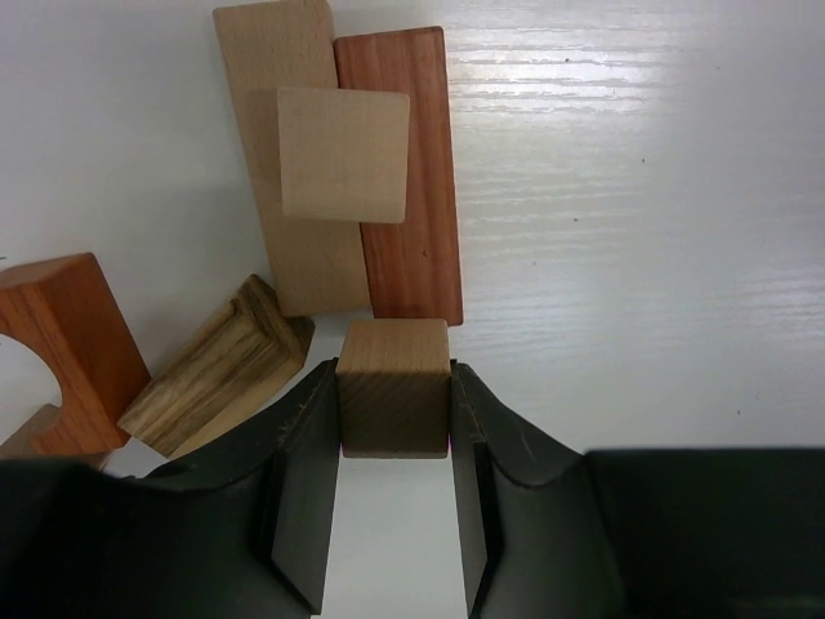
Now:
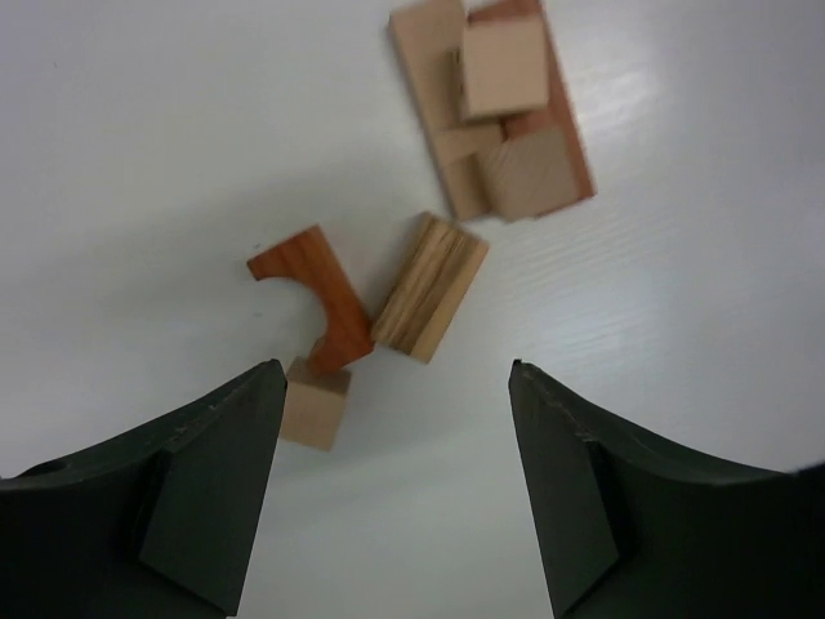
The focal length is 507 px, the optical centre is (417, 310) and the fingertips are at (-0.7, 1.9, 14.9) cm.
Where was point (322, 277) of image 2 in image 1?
[57, 346]
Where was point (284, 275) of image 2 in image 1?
[2, 331]
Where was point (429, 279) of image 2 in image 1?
[212, 381]
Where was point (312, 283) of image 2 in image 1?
[41, 349]
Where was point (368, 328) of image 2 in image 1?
[117, 415]
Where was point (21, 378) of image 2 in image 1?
out of view
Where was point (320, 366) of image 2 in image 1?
[46, 450]
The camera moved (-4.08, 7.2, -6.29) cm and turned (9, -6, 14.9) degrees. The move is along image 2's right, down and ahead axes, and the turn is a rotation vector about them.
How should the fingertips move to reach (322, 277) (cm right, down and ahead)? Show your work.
Match in image 1: (57, 346)
Lens distortion: small
With the camera's turn undone = (57, 346) rotated by (-9, 6, -14.9) degrees = (150, 505)
Shift in y = 505 - 277 = 228 px
Pixels from centre = 505 - 310 = 195 px
Depth = (focal length * move down - pixels from centre * move ahead) / shift = (507 * 7.2 - 195 * (-6.29)) / 228 = (3650.4 - (-1226.55)) / 228 = 4876.95 / 228 = 21.4 cm
Right of the camera = (x - centre x) * depth / focal length = (322 - 417) * 21.4 / 507 = -4.0 cm
Down from the camera = (y - centre y) * depth / focal length = (277 - 310) * 21.4 / 507 = -1.4 cm
Offset = (right, down, depth) - fingertips = (-4.0, -1.4, 21.4) - (-0.7, 1.9, 14.9) = (-3.3, -3.3, 6.5) cm
If I closed now, would that point be between the fingertips? no
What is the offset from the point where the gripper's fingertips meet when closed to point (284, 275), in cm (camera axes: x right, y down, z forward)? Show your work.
Match in image 1: (2, 331)
Lens distortion: small
With the camera's turn undone = (2, 331) rotated by (-9, 6, -14.9) degrees = (99, 503)
Shift in y = 503 - 275 = 228 px
Pixels from centre = 503 - 310 = 193 px
Depth = (focal length * move down - pixels from centre * move ahead) / shift = (507 * 7.2 - 193 * (-6.29)) / 228 = (3650.4 - (-1213.97)) / 228 = 4864.37 / 228 = 21.3 cm
Right of the camera = (x - centre x) * depth / focal length = (284 - 417) * 21.3 / 507 = -5.6 cm
Down from the camera = (y - centre y) * depth / focal length = (275 - 310) * 21.3 / 507 = -1.5 cm
Offset = (right, down, depth) - fingertips = (-5.6, -1.5, 21.3) - (-0.7, 1.9, 14.9) = (-4.9, -3.4, 6.4) cm
If I closed now, would that point be between the fingertips? no
